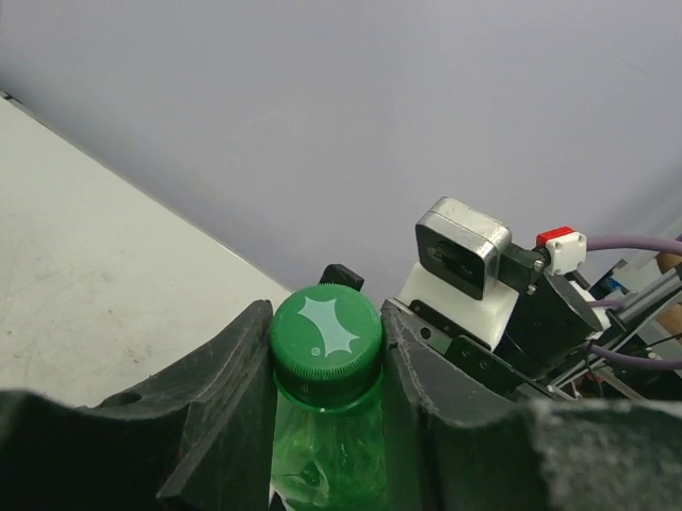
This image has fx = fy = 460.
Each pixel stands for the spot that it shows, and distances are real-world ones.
Judging from the image, how far is point (301, 317) from point (206, 65)? A rough figure will do. -> Approx. 652 millimeters
Give the depth of point (360, 194) relative to the camera. A rough figure will do. -> Approx. 720 millimeters
farther from camera: point (198, 112) than point (301, 317)? -> Yes
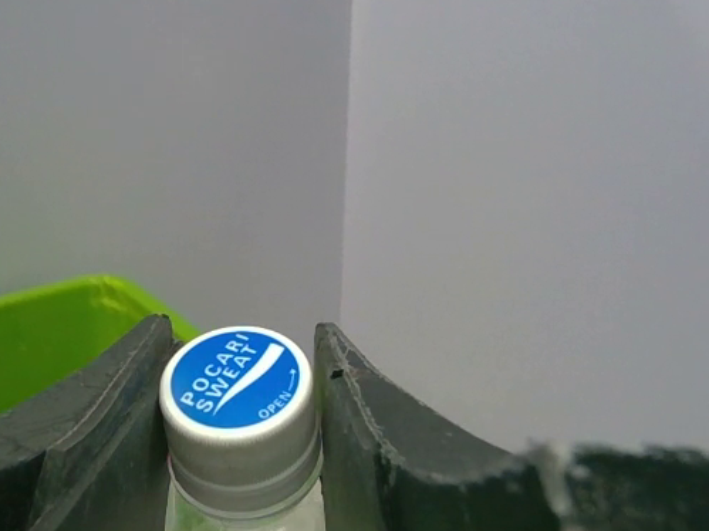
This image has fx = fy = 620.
Judging from the image, how far is point (202, 202) from point (554, 196)? A rough figure will do. -> Approx. 421 millimeters
Give the depth of point (337, 259) relative to the camera. A rough figure will do. -> Approx. 982 millimeters
farther from camera: point (294, 432) than point (554, 196)? -> No
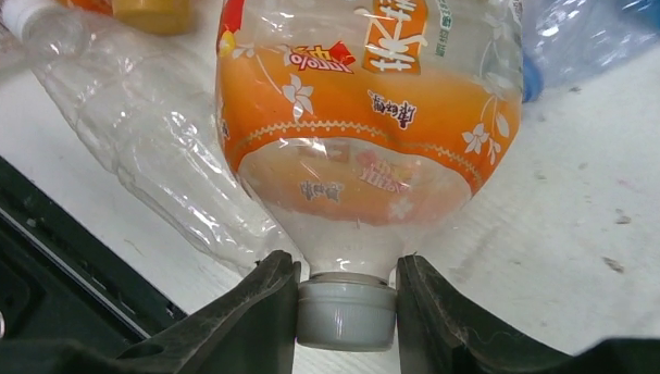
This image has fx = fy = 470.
Judging from the image, how far is point (630, 110) from point (340, 175)? A rough figure will do. -> Approx. 187 millimeters
Give the depth of point (489, 69) relative to the camera. A rough figure will do. -> Approx. 146 millimeters
farther from camera: point (587, 15) than point (334, 270)? -> Yes
